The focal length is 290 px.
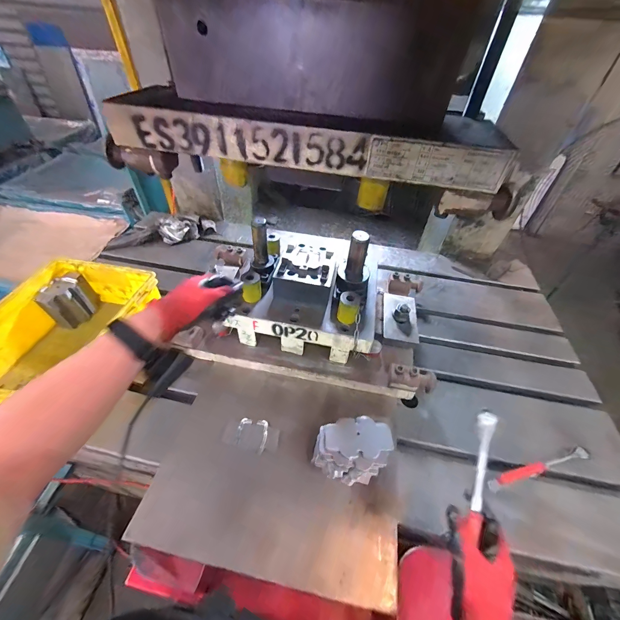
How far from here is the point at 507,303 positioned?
90.8cm

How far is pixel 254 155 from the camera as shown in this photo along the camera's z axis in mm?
370

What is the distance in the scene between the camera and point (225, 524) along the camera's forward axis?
0.482 metres

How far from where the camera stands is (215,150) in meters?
0.378

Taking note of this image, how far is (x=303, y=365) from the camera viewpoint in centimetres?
65.8

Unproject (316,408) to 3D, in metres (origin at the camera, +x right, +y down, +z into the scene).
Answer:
(0.014, 0.204, 0.593)

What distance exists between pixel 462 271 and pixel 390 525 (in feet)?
2.794

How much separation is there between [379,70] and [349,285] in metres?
0.366

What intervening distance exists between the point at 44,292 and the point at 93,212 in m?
2.009

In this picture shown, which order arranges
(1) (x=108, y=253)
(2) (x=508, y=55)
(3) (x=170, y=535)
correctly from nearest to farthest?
(3) (x=170, y=535) → (2) (x=508, y=55) → (1) (x=108, y=253)

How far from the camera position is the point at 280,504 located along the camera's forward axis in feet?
1.613

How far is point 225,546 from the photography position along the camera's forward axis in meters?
0.464

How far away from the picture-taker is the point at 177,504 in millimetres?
496

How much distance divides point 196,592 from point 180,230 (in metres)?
0.951

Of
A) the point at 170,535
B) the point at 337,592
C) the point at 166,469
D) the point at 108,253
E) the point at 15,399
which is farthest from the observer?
the point at 108,253

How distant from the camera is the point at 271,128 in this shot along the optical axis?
0.345m

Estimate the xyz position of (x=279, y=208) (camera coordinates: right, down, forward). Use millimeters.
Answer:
(-180, -602, 1700)

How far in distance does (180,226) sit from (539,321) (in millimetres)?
1185

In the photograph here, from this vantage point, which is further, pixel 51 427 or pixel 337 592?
pixel 337 592

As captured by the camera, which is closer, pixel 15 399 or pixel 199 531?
pixel 15 399

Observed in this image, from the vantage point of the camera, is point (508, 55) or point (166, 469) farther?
point (508, 55)

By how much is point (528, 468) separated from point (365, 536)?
1.042 ft

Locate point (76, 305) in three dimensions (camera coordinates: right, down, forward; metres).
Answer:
(-0.588, -0.011, 0.722)
